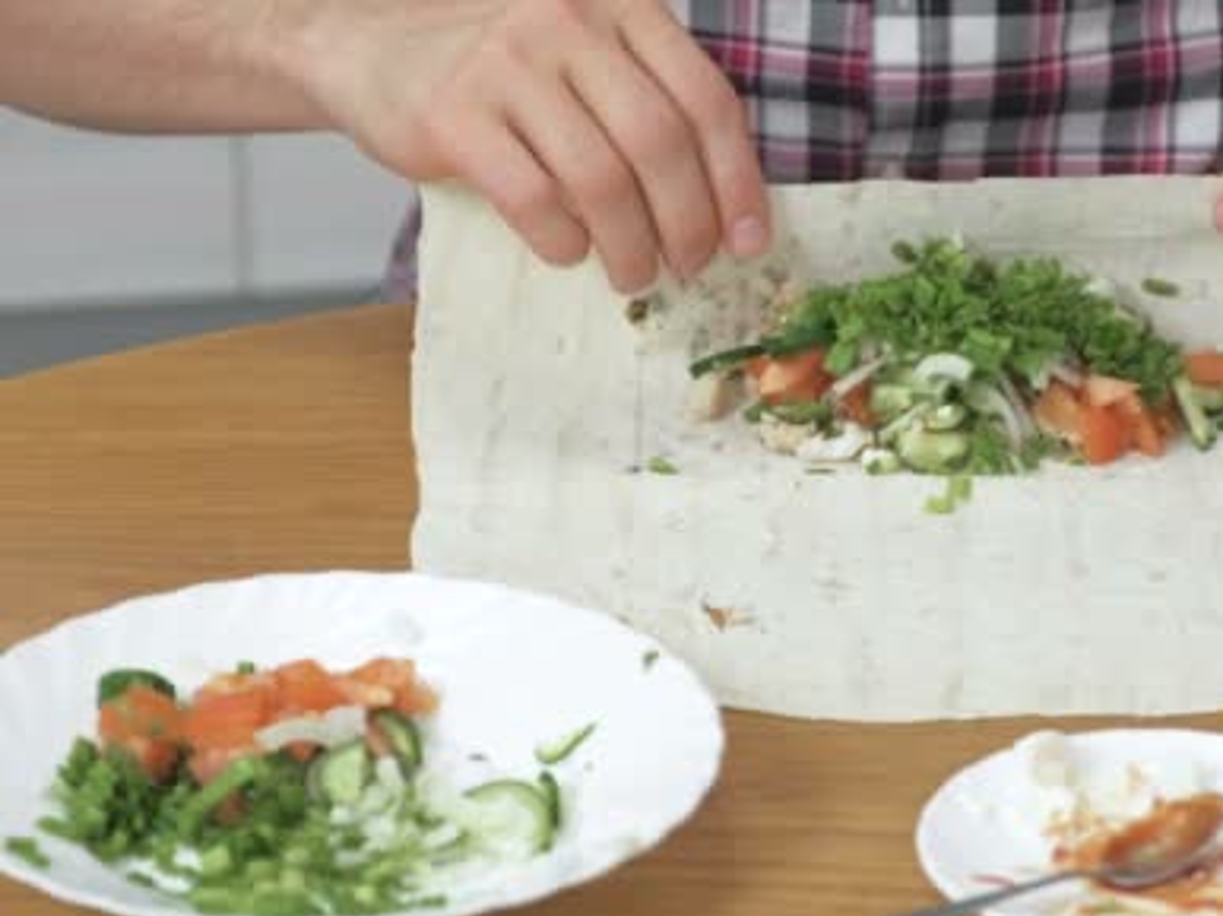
> Which is farther away in this picture, the point at 790,280 or the salad on plate located at 286,790?
A. the salad on plate located at 286,790 B. the point at 790,280
B
> Camera distance of the flatbread located at 872,549?
A. 1.69 meters B. 3.33 meters
A
> Any idea how far the flatbread located at 872,549 is from the salad on plate located at 286,790?
A. 0.34 meters B. 0.69 meters
A
> Where along the depth axis is the point at 685,296, counting from the camera?
A. 6.85 meters B. 1.88 meters C. 4.45 meters D. 2.89 meters
B
